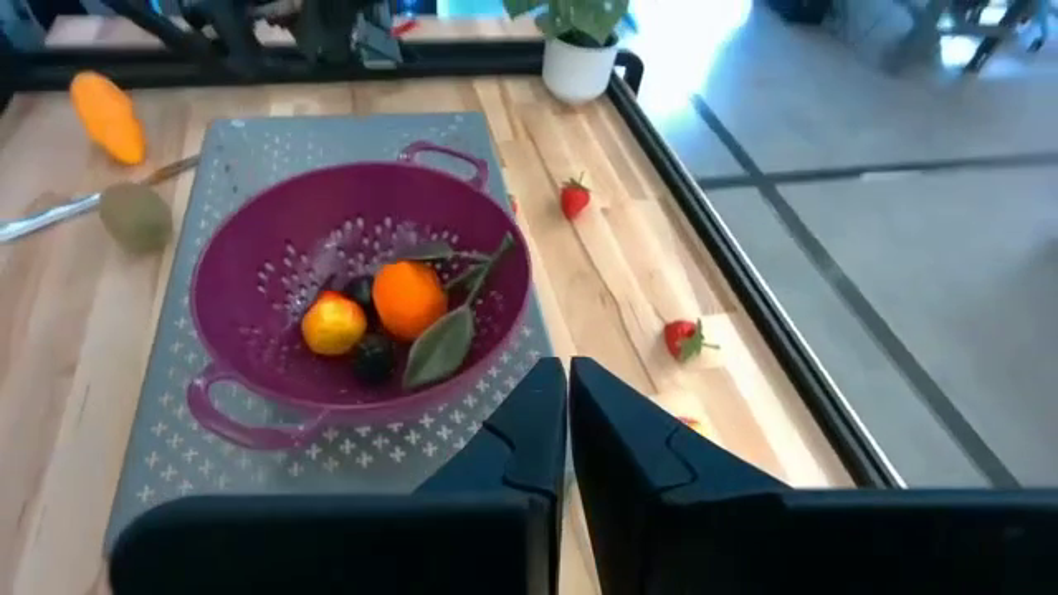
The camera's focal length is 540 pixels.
Prompt: If the robot picked up the strawberry near (574, 195), would it need to carry it left or right to reach the purple colander?
Response: left

Prompt: Seen from the wrist camera, is moving the strawberry near (574, 195) toward the small orange fruit near (409, 296) a move to the right or to the left?
Response: left

Prompt: Is the small orange fruit near (409, 296) over 3 inches wide? (Y/N)
Response: N

Prompt: Seen from the camera, does the strawberry near (574, 195) have to move closer or farther to get over to the small orange fruit near (409, 296)?
Response: closer

Prompt: To reach the strawberry near (574, 195), which vertical direction in the picture must the small orange fruit near (409, 296) travel?
Response: up

